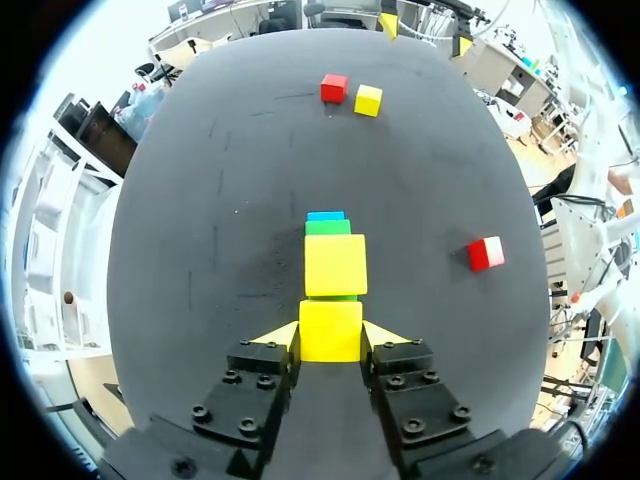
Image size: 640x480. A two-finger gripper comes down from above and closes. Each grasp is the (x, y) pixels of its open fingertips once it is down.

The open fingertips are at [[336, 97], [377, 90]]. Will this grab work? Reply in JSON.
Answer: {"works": false, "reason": "finger_hits_object"}

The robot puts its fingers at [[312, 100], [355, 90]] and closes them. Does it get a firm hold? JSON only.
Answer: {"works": true}

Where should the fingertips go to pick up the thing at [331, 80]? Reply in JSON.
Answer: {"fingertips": [[316, 90], [352, 96]]}

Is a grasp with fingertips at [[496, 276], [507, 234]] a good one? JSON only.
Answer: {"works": false, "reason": "slips"}

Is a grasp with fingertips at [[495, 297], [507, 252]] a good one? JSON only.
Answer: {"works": false, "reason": "misses"}

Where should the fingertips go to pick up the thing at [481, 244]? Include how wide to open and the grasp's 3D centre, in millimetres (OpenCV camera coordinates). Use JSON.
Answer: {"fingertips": [[473, 280], [487, 233]], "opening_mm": 62, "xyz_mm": [171, 13, 193]}

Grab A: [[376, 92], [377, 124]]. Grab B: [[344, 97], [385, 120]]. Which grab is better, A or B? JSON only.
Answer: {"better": "A", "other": "blocked"}

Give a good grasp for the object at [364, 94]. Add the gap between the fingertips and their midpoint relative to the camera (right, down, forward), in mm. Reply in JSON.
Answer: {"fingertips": [[348, 101], [386, 110]], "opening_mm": 52, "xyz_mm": [51, -189, 237]}

